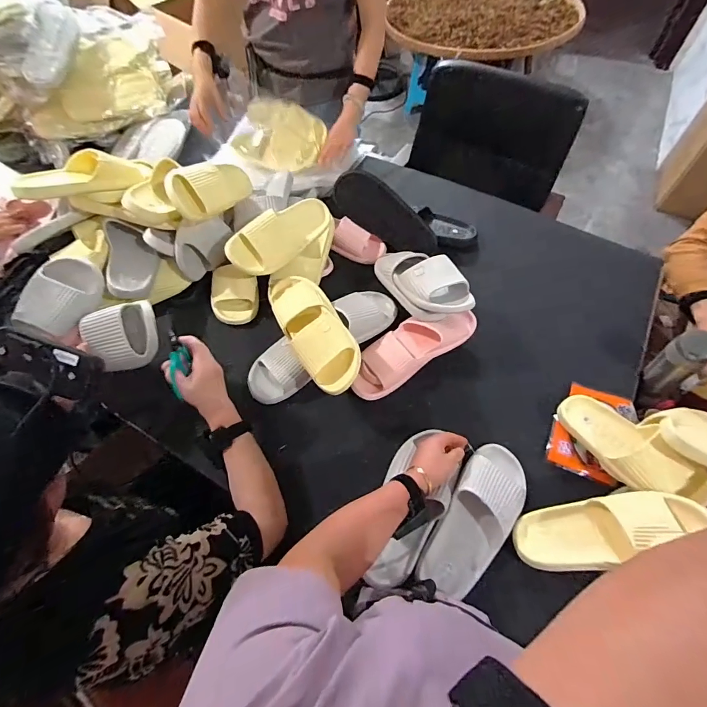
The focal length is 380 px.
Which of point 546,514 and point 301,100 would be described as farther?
point 301,100

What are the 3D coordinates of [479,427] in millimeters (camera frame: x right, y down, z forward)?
(242, 143, 728)

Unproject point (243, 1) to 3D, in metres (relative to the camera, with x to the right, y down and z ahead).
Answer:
(-0.309, -0.985, 1.060)

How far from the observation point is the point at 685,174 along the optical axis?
6.362 ft

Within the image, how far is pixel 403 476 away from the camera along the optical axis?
1.875 ft

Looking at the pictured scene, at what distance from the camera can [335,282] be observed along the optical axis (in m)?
0.93

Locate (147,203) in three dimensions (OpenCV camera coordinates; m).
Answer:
(-0.416, -0.302, 0.764)

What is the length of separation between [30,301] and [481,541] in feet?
2.78

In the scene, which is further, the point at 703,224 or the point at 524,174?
the point at 524,174

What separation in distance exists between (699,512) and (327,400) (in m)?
0.61

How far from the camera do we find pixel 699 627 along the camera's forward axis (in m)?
0.18

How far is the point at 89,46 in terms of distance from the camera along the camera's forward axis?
110.0 cm

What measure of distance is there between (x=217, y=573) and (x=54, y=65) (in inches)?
51.87

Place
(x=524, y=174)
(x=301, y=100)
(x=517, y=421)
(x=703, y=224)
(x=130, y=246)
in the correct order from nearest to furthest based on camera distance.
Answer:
(x=517, y=421) < (x=130, y=246) < (x=703, y=224) < (x=301, y=100) < (x=524, y=174)

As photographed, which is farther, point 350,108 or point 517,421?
point 350,108

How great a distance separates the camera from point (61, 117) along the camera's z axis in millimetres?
1038

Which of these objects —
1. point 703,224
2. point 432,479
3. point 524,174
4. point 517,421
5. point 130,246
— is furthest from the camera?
point 524,174

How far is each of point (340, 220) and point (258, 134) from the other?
1.192 feet

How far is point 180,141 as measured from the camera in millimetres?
1052

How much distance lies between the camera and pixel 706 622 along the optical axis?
0.18m

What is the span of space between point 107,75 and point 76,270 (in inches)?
29.74

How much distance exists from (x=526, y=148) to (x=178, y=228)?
107.7 centimetres

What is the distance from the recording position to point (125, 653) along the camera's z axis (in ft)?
1.34
